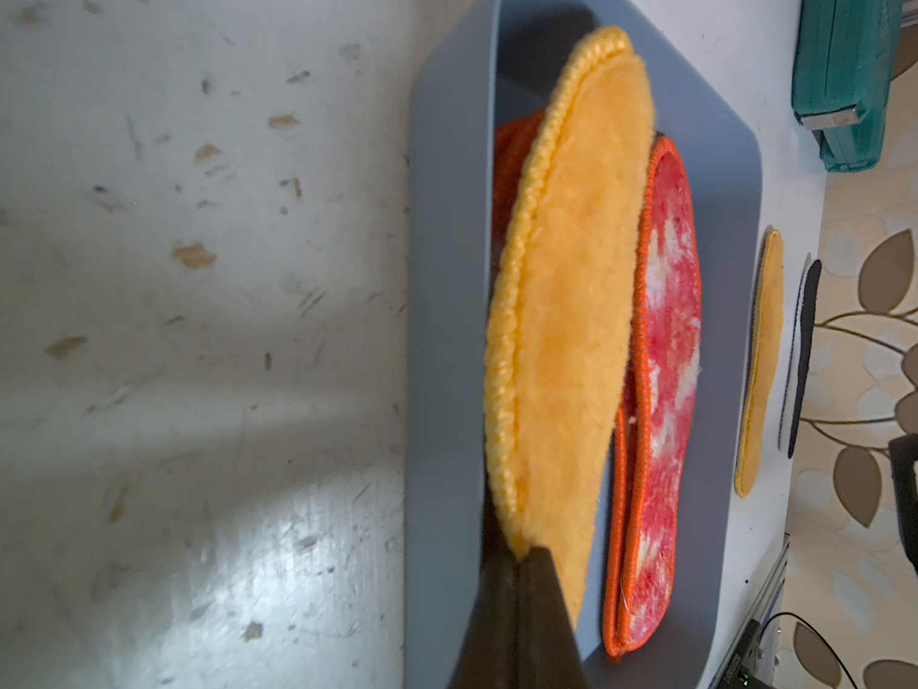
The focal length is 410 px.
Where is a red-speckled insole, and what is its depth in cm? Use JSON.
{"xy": [653, 423], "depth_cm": 17.5}
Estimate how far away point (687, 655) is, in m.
0.225
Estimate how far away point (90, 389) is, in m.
0.072
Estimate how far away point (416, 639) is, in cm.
12.0
